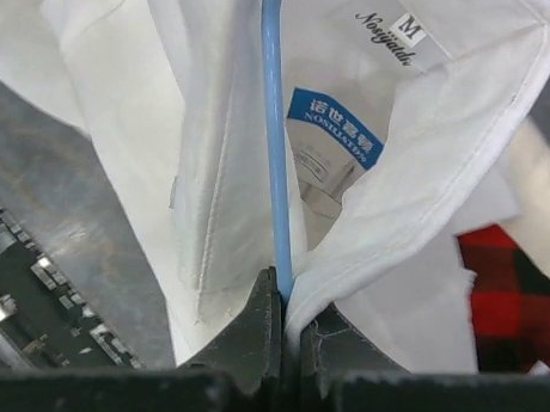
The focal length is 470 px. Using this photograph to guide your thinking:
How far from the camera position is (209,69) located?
0.099 meters

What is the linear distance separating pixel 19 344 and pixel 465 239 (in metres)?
0.337

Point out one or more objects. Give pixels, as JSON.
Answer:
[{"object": "hanger wire", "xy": [274, 124]}, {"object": "blue neck label", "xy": [335, 127]}]

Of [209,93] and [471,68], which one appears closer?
[209,93]

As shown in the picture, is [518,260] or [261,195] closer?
[261,195]

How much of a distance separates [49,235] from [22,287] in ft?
0.140

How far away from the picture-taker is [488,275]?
0.325m

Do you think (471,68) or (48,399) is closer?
(48,399)

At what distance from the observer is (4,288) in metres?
0.352

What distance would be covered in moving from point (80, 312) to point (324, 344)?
311mm

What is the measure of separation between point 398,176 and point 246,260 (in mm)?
50

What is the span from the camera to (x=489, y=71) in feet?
0.410

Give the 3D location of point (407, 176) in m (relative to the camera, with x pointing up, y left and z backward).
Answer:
(0.008, -0.036, -0.126)

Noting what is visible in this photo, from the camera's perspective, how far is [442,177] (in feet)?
0.374

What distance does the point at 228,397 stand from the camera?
3.3 centimetres

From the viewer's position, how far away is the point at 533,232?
0.362 metres

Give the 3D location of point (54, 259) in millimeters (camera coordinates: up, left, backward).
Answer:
(-41, 165, -356)

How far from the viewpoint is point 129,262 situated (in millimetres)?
357
